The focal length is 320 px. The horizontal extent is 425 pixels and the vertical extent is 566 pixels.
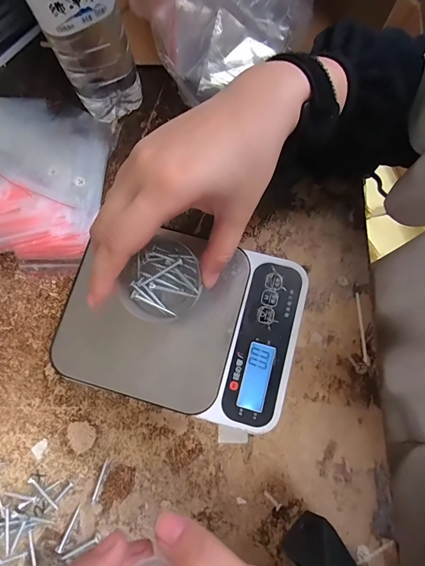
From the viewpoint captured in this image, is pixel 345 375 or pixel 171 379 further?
pixel 345 375

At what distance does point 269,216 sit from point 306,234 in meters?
0.039

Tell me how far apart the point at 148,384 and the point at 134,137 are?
24.9 cm

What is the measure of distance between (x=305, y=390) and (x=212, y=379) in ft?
0.283

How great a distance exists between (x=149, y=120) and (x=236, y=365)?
0.865 feet

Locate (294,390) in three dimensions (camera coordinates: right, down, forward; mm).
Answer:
(70, 92, 279)

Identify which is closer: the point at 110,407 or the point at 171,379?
the point at 171,379

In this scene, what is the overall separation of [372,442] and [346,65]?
28.7 cm

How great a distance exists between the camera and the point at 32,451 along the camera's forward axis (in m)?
0.277

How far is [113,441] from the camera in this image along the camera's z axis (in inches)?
10.87

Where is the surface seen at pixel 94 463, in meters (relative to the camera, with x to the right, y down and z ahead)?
(-0.099, 0.152, 0.273)

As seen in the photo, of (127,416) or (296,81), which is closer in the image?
(296,81)

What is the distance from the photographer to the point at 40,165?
31.9cm

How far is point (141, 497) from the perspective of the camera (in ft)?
0.877

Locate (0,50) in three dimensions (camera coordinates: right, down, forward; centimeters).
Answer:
(-23.0, -25.3, 34.9)

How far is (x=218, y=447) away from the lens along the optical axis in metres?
0.273

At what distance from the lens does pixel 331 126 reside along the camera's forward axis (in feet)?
0.693

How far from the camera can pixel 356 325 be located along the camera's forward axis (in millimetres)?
289

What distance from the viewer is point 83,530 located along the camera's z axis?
0.263 meters

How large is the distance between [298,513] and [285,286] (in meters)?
0.183

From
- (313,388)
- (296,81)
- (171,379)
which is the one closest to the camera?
(296,81)

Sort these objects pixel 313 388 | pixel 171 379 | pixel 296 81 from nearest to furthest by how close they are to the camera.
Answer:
pixel 296 81, pixel 171 379, pixel 313 388

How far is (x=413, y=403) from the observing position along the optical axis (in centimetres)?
27.1
